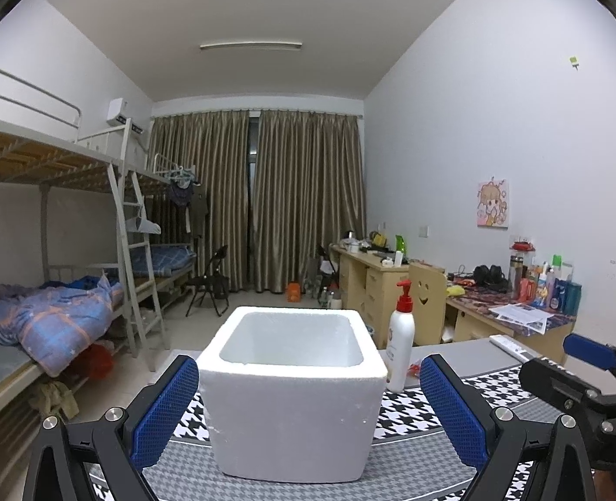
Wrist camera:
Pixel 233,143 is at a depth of 3.66 m.
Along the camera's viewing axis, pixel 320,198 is 3.91 m out.
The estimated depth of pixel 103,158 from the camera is 1.31 m.
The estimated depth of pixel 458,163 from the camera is 1.77 m.
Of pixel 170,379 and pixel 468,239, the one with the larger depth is pixel 468,239.
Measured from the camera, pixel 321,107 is 3.81 m away.
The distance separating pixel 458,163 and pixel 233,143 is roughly 3.07 m.
